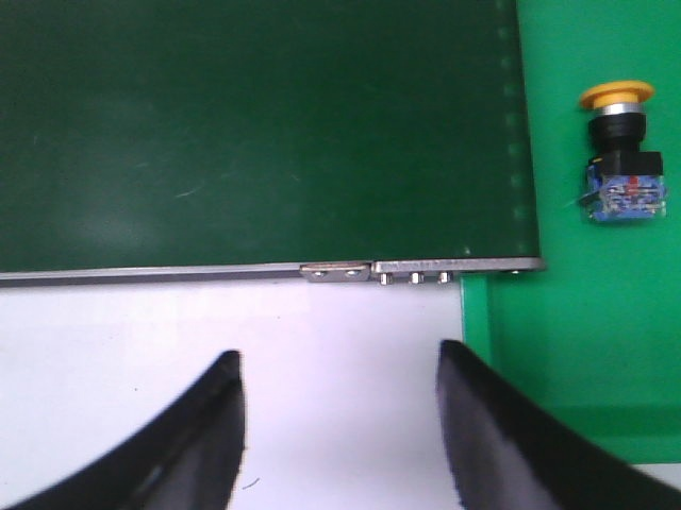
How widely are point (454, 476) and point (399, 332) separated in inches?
7.89

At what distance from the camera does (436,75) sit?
25.4 centimetres

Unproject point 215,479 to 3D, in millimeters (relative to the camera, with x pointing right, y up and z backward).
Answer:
(-20, -40, -88)

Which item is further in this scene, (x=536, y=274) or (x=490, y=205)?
(x=536, y=274)

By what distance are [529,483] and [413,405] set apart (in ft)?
0.786

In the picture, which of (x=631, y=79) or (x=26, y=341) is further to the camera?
(x=631, y=79)

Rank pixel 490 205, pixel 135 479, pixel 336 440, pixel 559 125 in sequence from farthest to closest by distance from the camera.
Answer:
pixel 559 125 > pixel 336 440 > pixel 490 205 > pixel 135 479

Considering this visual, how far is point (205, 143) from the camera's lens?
248 mm

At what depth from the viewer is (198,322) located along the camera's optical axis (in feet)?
1.001

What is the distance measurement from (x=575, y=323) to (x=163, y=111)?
250mm

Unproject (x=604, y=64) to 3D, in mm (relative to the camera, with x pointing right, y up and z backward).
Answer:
(164, 110, -325)

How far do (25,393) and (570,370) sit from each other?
0.308 meters

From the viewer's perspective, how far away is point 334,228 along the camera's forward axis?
0.242 meters

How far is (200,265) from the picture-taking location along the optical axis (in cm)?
24.0

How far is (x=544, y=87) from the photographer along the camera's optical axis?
0.322 meters

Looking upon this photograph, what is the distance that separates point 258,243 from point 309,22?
112 millimetres

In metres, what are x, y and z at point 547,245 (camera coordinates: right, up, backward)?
(0.123, -0.002, -0.307)

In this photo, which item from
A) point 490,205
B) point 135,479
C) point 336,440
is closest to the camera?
point 135,479

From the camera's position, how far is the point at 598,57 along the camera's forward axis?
32.6 centimetres

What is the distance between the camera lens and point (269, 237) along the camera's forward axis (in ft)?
0.793

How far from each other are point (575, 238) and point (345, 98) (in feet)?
0.527

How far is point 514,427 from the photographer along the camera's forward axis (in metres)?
0.079

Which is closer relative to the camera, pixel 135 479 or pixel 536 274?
pixel 135 479
